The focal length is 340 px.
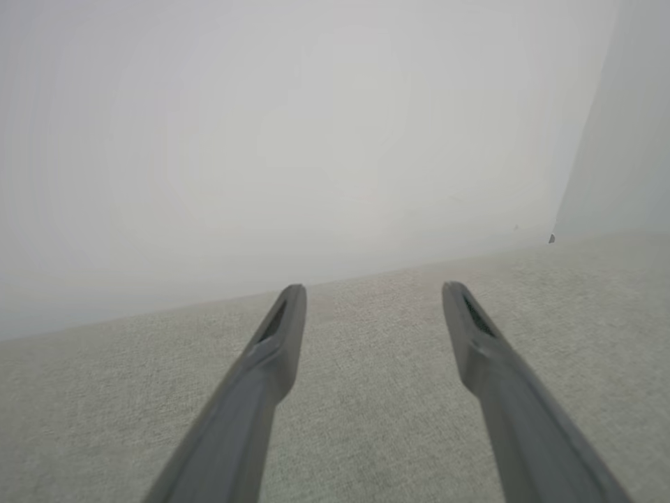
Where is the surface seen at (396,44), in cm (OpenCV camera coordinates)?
(7.1, -24.4, 39.1)

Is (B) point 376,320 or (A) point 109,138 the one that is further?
(A) point 109,138

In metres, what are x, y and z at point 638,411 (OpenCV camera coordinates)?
(0.164, 0.088, 0.169)

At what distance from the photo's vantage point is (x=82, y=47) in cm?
31.0

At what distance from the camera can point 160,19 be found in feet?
1.043

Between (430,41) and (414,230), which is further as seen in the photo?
(414,230)

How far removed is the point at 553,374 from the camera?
19.6 cm

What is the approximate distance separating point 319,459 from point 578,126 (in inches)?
25.63

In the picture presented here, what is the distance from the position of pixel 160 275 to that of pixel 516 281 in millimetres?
387

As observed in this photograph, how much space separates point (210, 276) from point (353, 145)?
0.241 m

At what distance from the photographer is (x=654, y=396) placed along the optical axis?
176mm

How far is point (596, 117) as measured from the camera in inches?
21.37

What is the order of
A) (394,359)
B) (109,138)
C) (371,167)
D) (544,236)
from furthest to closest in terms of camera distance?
(544,236) > (371,167) > (109,138) > (394,359)

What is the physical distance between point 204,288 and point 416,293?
10.96 inches

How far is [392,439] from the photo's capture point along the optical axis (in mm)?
169

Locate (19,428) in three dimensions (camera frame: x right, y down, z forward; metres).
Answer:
(-0.166, 0.093, 0.195)

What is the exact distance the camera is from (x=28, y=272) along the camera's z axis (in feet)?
1.246

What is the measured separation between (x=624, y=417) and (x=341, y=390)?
154 mm

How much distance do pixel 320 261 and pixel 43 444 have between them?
0.339m

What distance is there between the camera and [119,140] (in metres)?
0.355

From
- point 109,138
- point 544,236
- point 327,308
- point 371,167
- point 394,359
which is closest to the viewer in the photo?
point 394,359

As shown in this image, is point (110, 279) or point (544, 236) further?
point (544, 236)

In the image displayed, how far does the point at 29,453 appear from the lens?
0.181 metres
